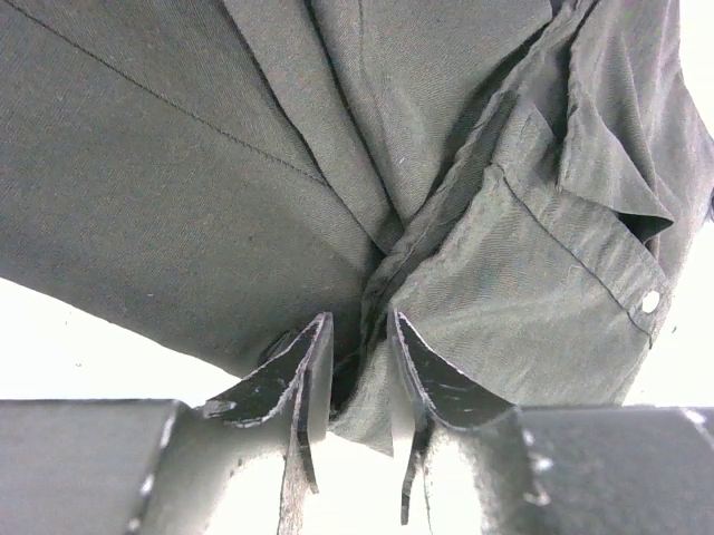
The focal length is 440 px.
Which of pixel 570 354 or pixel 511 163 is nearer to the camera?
pixel 511 163

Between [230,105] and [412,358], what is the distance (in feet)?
0.290

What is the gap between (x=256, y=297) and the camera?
144 millimetres

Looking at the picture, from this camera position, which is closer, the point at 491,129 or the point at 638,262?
the point at 491,129

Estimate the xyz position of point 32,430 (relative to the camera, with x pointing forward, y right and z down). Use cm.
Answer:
(3.3, -2.5, 1.2)

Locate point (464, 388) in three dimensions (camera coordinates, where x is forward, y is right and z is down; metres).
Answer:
(0.085, 0.020, 0.023)

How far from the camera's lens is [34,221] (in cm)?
10.7

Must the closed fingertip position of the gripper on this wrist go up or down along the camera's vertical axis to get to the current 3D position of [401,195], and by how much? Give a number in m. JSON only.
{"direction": "up", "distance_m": 0.044}

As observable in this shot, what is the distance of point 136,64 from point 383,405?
13.2 cm

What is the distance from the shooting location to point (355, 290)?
0.527 feet

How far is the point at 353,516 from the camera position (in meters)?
0.203

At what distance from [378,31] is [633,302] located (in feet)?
0.609

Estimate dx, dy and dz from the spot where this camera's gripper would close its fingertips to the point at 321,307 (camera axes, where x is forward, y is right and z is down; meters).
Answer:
(0.006, -0.013, -0.005)

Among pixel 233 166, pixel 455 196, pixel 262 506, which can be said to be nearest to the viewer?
pixel 262 506

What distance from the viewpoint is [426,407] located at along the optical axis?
7.4 cm

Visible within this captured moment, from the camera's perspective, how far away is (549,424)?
33 mm

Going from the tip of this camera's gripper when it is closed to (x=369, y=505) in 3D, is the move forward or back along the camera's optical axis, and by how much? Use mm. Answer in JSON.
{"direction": "forward", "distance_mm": 59}

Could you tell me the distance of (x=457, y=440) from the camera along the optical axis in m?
0.045

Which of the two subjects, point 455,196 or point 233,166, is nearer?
point 233,166

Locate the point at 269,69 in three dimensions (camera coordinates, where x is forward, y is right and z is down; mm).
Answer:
(125, -27, -58)

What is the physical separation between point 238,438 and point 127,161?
9.8cm

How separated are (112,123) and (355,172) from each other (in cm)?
7.1

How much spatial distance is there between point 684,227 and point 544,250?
13.6 centimetres

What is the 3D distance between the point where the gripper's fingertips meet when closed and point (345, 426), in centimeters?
3.9

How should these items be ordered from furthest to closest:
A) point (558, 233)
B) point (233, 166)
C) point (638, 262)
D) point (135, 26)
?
point (638, 262) > point (558, 233) > point (233, 166) > point (135, 26)

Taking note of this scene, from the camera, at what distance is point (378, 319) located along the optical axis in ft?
0.504

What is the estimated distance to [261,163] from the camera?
0.446 ft
